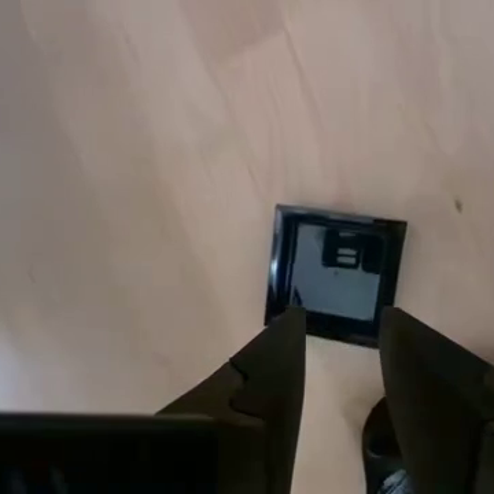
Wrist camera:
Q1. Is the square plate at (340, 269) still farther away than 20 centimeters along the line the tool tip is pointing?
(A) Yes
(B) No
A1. (B) No

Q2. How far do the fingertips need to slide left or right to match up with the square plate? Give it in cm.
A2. 1.5 centimeters right

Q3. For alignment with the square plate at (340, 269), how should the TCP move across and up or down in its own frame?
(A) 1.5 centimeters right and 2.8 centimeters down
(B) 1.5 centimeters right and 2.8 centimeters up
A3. (A) 1.5 centimeters right and 2.8 centimeters down

